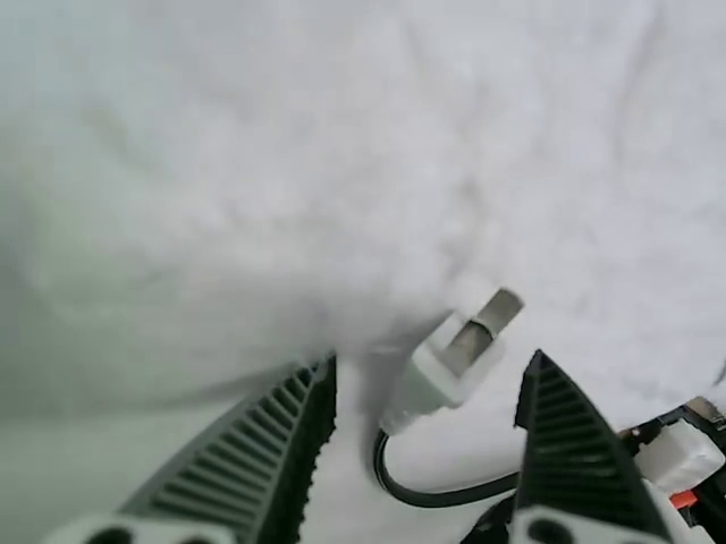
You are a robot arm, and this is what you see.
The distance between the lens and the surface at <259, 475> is 0.09 m.
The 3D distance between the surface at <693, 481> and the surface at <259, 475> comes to 0.23 m.
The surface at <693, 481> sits 0.23 m from the camera.
